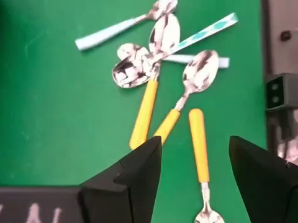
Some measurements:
the patterned teal-green spoon at (207, 31) fingertip range (mm) ... 233
jaw tip to the light blue-handled spoon at (111, 32) distance (mm) ... 242
